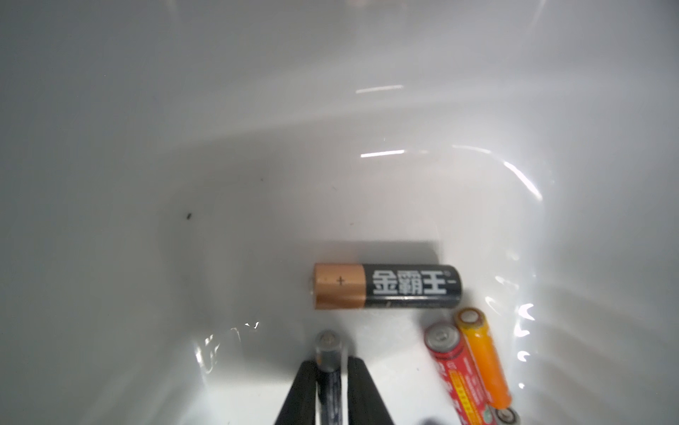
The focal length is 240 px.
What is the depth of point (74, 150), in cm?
6.5
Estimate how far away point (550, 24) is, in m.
0.062
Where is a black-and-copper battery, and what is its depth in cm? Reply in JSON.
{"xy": [347, 285], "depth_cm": 7.5}
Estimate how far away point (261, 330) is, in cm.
8.6
